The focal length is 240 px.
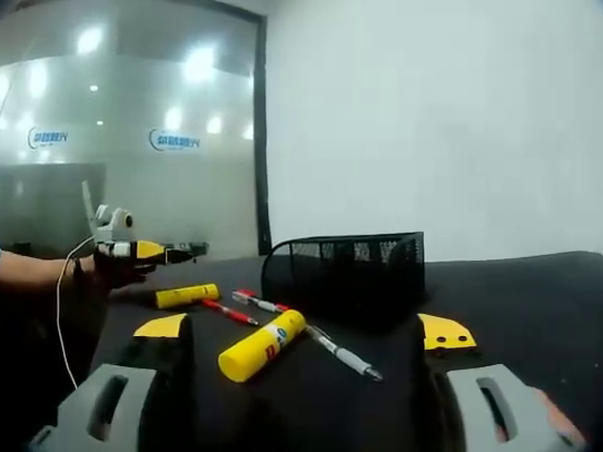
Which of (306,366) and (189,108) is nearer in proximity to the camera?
(306,366)

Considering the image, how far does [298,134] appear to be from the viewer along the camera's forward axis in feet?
3.088

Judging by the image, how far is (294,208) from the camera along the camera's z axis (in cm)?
99.3

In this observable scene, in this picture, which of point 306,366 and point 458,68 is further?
point 458,68

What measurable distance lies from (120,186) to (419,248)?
1.028 meters

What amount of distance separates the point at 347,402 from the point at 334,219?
0.724 m

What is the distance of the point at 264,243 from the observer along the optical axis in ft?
3.739

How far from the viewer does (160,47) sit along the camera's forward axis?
78.0cm

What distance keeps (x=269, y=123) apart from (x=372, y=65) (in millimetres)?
625

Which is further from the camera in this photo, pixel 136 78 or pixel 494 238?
pixel 136 78

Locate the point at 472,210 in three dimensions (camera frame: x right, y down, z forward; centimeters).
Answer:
(41.8, -3.0, 46.6)

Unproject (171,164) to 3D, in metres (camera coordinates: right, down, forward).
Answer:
(-0.565, -0.259, 0.886)

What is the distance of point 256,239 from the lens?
114.4 centimetres

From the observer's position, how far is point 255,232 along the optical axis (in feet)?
3.745

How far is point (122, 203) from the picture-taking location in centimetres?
75.5

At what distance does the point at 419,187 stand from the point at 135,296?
2.388 ft

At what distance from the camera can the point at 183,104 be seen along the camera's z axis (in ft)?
2.947

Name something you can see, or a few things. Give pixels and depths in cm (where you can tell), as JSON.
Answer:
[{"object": "black mesh holder", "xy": [344, 267]}, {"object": "yellow glue stick", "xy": [262, 345], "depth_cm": 17.9}, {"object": "red pen", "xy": [225, 312], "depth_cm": 31.5}, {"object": "glass partition", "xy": [108, 145]}, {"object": "silver pen", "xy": [342, 353], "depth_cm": 18.2}]
